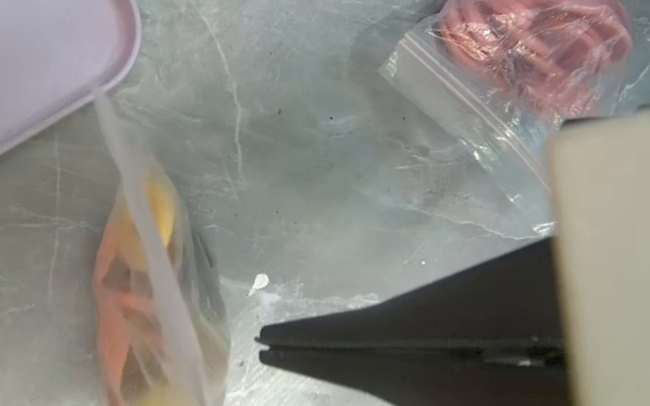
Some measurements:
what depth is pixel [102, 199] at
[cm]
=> 22.2cm.
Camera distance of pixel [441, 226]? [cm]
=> 32.4cm.
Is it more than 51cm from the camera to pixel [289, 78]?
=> No.
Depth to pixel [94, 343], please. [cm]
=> 21.6cm.
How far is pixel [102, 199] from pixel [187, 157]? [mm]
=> 48mm.
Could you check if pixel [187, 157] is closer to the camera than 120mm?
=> No.
